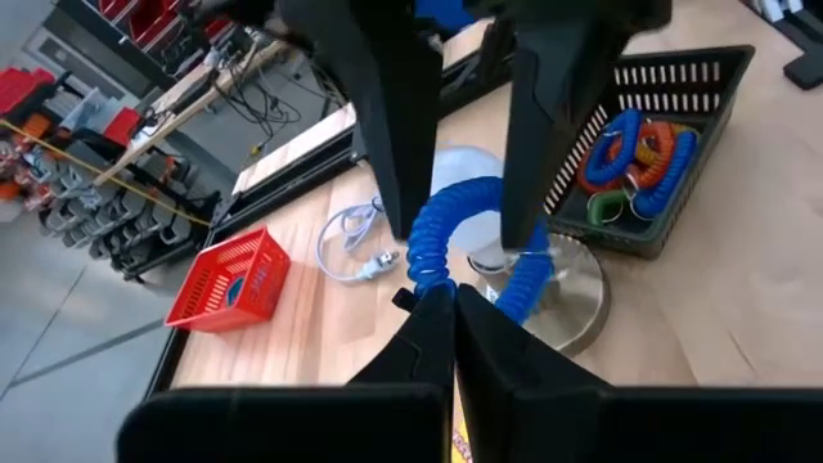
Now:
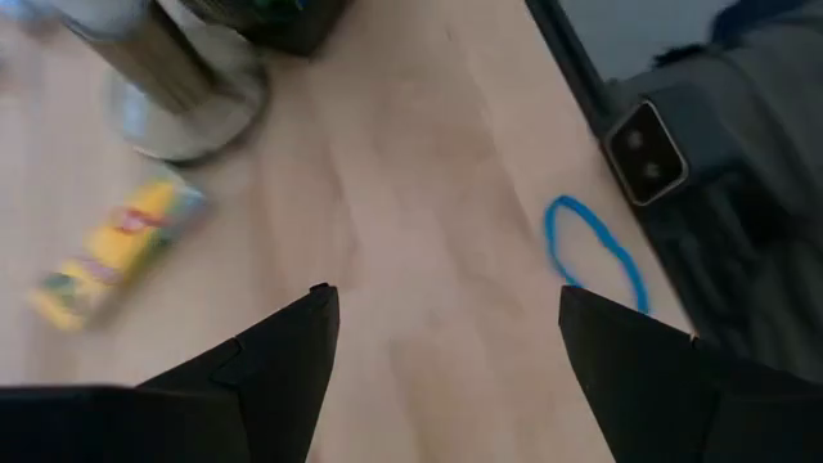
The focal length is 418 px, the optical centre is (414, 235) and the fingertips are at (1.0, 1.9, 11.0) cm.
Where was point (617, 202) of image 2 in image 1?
out of view
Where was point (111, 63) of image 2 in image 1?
[489, 284]
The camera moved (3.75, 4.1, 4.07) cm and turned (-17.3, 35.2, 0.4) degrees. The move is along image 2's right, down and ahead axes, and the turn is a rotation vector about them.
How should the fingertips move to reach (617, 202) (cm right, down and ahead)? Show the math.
In image 1: out of view, so can't triangulate
Depth by eye ≈ 22.9 cm
Right of the camera = (x - centre x) × depth / focal length = (617 - 414) × 22.9 / 418 = 11.1 cm
Down from the camera = (y - centre y) × depth / focal length = (202 - 235) × 22.9 / 418 = -1.8 cm
Offset = (right, down, depth) - fingertips = (11.1, -1.8, 22.9) - (1.0, 1.9, 11.0) = (10.1, -3.7, 11.9) cm
Would closing now pinch that exact spot? no
